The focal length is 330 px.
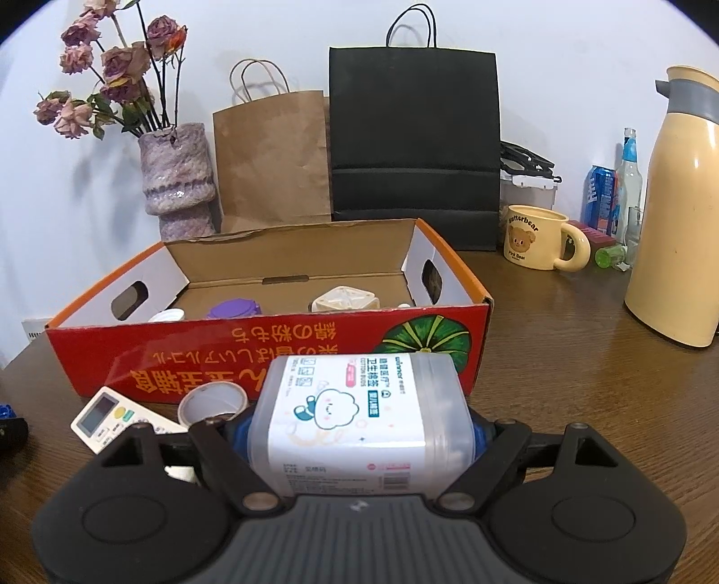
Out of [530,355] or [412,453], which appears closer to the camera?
[412,453]

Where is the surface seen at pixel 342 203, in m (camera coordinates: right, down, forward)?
(-0.028, -0.178, 0.469)

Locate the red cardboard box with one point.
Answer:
(269, 354)

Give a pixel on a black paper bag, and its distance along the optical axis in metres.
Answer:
[414,143], 0.425 metres

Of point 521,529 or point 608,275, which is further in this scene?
point 608,275

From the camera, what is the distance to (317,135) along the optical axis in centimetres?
46.7

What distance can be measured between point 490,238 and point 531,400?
0.341 m

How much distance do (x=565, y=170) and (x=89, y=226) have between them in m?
1.078

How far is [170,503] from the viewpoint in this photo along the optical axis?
49 mm

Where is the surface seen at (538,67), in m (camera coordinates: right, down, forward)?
(0.334, -0.484, 0.418)

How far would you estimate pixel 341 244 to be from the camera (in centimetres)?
38.2

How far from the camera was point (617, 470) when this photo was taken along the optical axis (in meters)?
0.054

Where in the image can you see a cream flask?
[678, 210]

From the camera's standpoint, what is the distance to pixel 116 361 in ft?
0.616

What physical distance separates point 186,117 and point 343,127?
0.338 m

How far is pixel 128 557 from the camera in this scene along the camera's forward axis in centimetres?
3.3

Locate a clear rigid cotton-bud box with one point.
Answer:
[359, 418]

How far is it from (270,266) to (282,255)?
2.1 cm

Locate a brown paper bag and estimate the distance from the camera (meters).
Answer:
(272, 160), 0.479 meters

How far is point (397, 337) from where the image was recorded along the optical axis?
183 mm

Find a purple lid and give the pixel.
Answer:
(234, 309)

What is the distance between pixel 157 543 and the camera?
0.038m

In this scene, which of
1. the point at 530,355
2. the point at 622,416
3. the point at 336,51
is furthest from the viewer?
the point at 336,51
